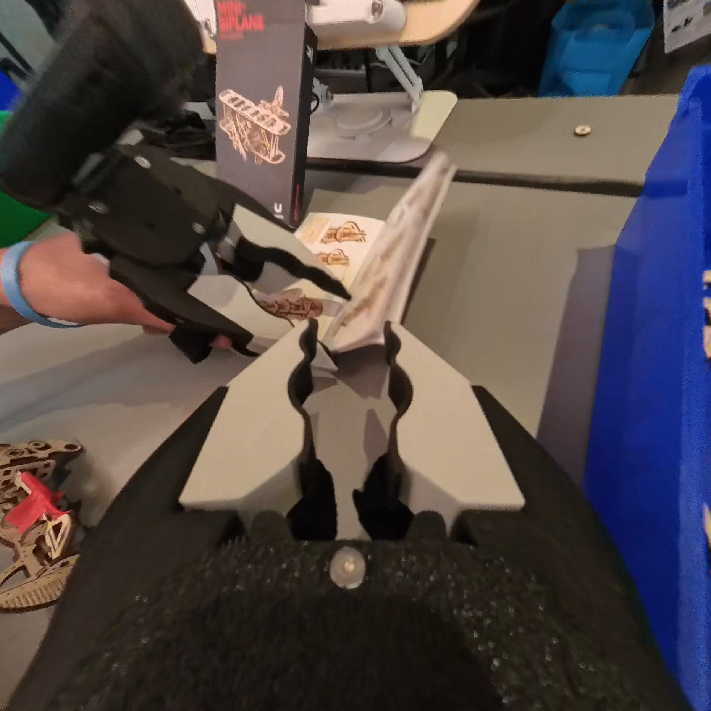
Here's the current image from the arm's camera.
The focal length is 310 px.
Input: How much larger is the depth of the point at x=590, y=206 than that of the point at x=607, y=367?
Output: about 3.6 inches
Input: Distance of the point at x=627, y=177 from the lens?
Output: about 11.0 inches
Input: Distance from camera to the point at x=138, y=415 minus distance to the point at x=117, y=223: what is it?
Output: about 3.9 inches
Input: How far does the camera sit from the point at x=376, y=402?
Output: about 8.4 inches
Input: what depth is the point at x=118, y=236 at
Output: about 5.7 inches
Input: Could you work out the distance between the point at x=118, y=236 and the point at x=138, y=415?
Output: about 6.2 inches
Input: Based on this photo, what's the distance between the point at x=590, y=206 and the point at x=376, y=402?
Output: about 10.1 inches
